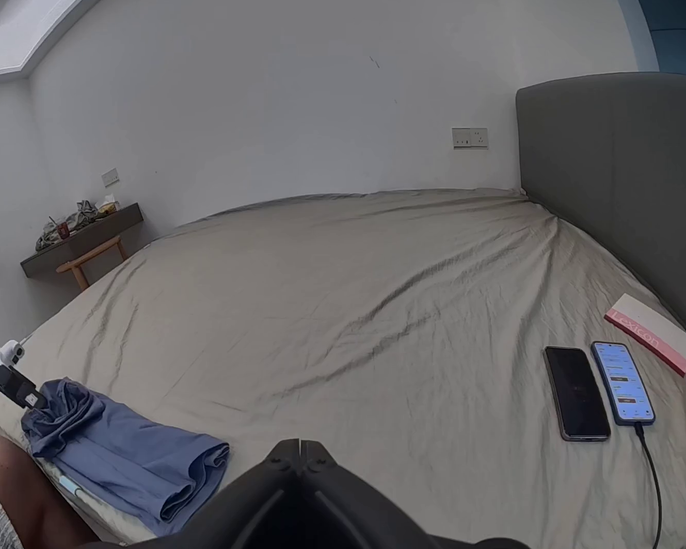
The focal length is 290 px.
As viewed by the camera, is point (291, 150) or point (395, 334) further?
point (291, 150)

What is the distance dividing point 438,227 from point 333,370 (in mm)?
632

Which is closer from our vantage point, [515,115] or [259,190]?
[515,115]

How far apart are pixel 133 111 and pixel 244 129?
792 mm

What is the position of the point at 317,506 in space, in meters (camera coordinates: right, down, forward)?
(-0.005, 0.063, 0.063)

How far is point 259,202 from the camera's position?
5.084ft

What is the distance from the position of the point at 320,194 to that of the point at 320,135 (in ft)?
0.99

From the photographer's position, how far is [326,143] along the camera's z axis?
1370 mm

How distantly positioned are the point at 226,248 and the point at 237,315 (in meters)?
0.49

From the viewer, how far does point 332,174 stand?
4.718ft

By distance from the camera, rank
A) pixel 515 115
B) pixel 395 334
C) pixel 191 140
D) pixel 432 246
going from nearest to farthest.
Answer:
pixel 395 334, pixel 432 246, pixel 515 115, pixel 191 140

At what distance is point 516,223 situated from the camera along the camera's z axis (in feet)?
2.81

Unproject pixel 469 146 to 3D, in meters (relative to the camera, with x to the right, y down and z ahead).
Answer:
(0.617, -0.622, 1.270)

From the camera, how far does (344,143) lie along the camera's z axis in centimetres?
135.8

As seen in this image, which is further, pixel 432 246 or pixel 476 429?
pixel 432 246

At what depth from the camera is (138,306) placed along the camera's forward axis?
694 millimetres

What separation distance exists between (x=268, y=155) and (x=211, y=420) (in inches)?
54.46

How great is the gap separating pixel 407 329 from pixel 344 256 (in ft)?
1.12

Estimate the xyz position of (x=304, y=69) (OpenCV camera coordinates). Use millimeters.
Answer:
(-142, -993, 1206)

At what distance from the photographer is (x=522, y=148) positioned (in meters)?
1.15

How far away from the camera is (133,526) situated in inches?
7.08

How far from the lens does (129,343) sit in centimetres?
52.6

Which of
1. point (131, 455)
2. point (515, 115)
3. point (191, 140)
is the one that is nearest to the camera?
point (131, 455)
